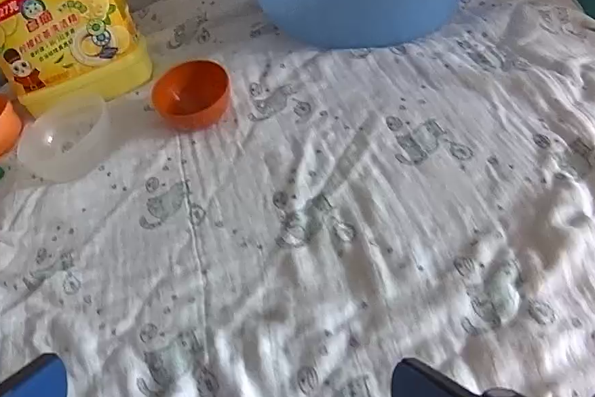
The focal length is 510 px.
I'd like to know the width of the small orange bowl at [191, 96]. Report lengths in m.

0.065

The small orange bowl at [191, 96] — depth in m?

0.427

